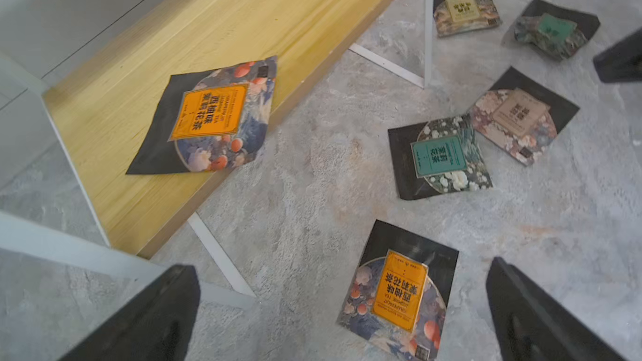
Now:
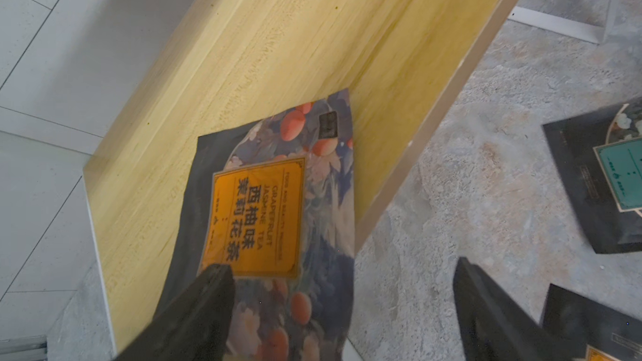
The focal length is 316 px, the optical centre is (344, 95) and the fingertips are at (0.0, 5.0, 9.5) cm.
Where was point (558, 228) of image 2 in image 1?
[385, 188]
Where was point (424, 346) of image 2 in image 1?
[293, 265]
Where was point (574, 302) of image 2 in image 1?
[387, 227]
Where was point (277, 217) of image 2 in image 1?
[228, 109]
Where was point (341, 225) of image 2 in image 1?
[263, 112]
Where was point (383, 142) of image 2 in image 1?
[289, 81]
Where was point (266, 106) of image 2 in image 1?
[224, 62]
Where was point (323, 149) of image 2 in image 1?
[258, 81]
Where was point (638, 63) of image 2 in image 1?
[439, 101]
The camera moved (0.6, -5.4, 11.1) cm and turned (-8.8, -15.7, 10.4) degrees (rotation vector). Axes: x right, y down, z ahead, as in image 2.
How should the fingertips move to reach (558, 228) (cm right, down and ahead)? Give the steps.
Same point in image 1: (385, 188)
Lens distortion: small
Without the rotation = (385, 188) rotated by (8.8, 15.7, -10.4) degrees = (489, 125)
Parallax in y = 125 - 228 = -103 px
Pixels from centre = 125 - 95 = 30 px
Depth = (focal length * move down - pixels from centre * move ahead) / parallax = (316 * (-5.4) - 30 * 11.1) / (-103) = (-1706.4 - 333) / (-103) = -2039.4 / (-103) = 19.8 cm
Right of the camera ≈ 13.4 cm
Down from the camera ≈ 7.8 cm
From the fingertips = (right, down, depth) - fingertips = (13.4, 7.8, 19.8) - (0.0, 5.0, 9.5) = (13.4, 2.8, 10.3) cm
Would the fingertips close on that exact spot? no
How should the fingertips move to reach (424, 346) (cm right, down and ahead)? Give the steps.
Same point in image 1: (293, 265)
Lens distortion: small
Without the rotation = (293, 265) rotated by (8.8, 15.7, -10.4) degrees = (406, 206)
Parallax in y = 206 - 346 = -140 px
Pixels from centre = 206 - 95 = 111 px
Depth = (focal length * move down - pixels from centre * move ahead) / parallax = (316 * (-5.4) - 111 * 11.1) / (-140) = (-1706.4 - 1232.1) / (-140) = -2938.5 / (-140) = 21.0 cm
Right of the camera ≈ 5.3 cm
Down from the camera ≈ 15.6 cm
From the fingertips = (right, down, depth) - fingertips = (5.3, 15.6, 21.0) - (0.0, 5.0, 9.5) = (5.3, 10.6, 11.5) cm
Would the fingertips close on that exact spot? no
